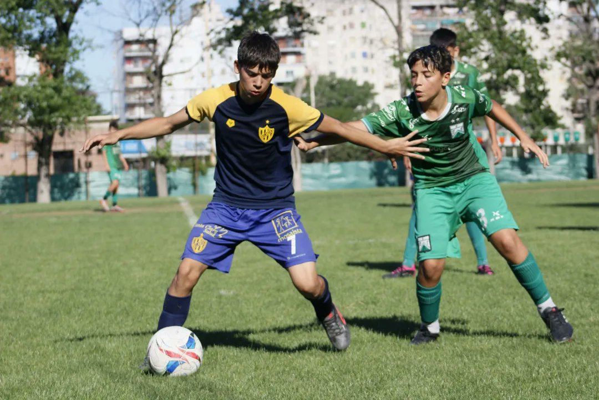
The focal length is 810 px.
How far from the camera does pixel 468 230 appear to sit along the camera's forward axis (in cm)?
862

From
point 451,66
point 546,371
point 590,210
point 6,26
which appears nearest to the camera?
point 546,371

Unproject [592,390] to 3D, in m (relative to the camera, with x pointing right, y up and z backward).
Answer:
(1.47, -0.95, -4.05)

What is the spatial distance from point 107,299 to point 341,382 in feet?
12.6

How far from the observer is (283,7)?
43.8 m

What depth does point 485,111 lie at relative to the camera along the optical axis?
217 inches

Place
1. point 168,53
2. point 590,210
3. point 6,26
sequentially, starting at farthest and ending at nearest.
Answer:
1. point 168,53
2. point 6,26
3. point 590,210

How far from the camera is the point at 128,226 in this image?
16.9m

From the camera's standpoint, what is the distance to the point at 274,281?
861 centimetres

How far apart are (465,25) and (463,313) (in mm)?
37733

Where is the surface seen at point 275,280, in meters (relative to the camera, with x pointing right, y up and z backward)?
(-0.25, -0.86, -8.69)

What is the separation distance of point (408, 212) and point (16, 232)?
927 centimetres

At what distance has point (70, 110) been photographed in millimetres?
36688

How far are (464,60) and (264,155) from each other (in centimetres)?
3857

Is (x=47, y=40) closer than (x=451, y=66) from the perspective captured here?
No

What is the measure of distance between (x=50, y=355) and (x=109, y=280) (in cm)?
374

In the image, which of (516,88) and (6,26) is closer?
(6,26)

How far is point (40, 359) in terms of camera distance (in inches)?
200

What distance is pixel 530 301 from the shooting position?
6.84m

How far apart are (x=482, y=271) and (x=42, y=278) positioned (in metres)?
4.94

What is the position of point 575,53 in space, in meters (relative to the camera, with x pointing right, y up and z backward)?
(17.50, 9.25, -51.12)

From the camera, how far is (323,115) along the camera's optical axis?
4.88 metres

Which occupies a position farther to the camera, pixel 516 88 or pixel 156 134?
pixel 516 88
